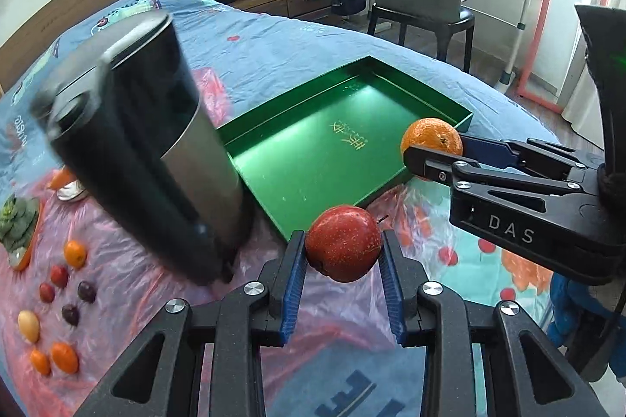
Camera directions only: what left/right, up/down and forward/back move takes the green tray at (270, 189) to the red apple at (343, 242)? Right: 8.6 cm, down: 0.4 cm, back: 21.2 cm.
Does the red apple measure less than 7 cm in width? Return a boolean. True
